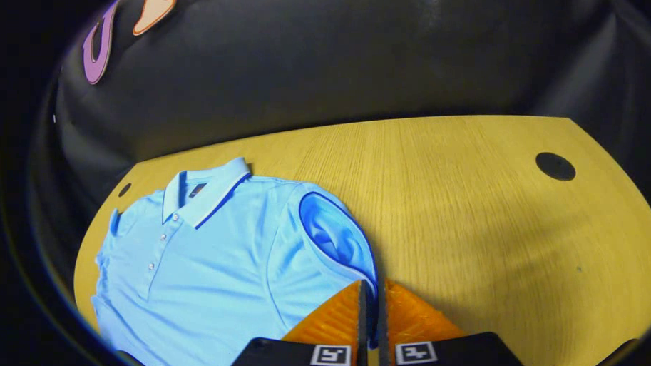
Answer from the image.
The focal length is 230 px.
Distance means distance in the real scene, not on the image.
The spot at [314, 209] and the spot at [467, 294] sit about 14.6 cm from each other.
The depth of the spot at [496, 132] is 25.2 cm.
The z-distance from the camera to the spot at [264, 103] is 35.4 cm.
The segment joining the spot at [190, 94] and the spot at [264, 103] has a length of 15.9 cm.
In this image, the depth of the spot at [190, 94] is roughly 33.9 cm.
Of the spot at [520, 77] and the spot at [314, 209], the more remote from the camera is the spot at [520, 77].
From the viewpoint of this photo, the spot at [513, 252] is 12.5 cm away.
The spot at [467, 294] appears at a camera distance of 11.7 cm.
